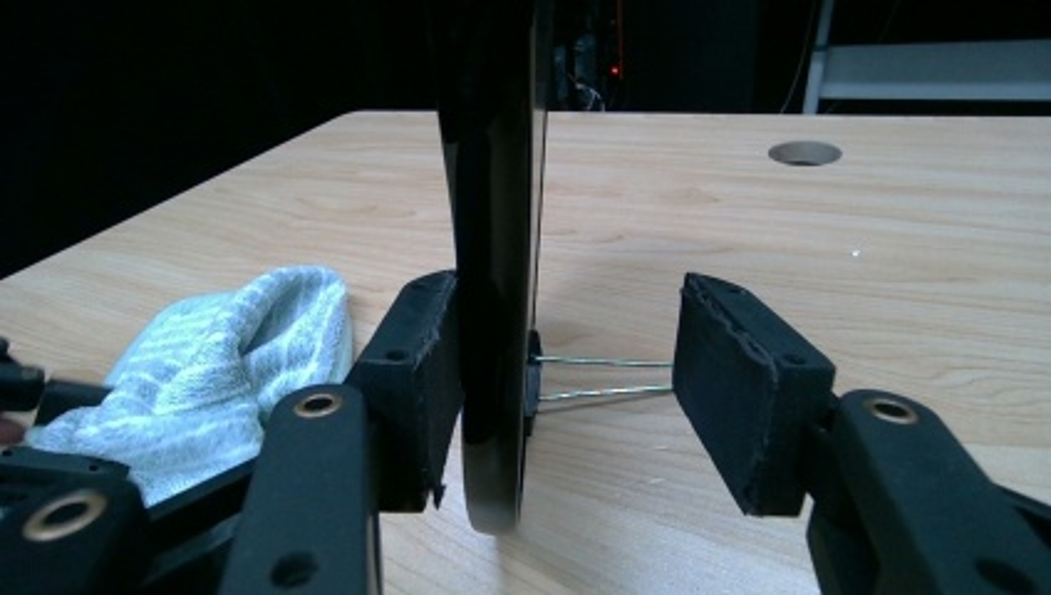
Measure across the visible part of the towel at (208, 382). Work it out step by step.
Physical span ≈ 13.1 cm
Endpoints: (118, 460), (334, 274)
Apparent span = √((334 - 118)² + (460 - 274)²) = 285 px
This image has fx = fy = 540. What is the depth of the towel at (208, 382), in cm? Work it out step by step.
Depth = focal length × physical span / apparent span = 540 × 13.1 / 285 = 24.8 cm
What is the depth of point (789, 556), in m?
0.167
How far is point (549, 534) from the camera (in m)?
0.185
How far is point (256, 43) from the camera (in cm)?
118.7
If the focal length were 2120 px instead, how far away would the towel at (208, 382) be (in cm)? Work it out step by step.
Depth = focal length × physical span / apparent span = 2120 × 13.1 / 285 = 97.4 cm
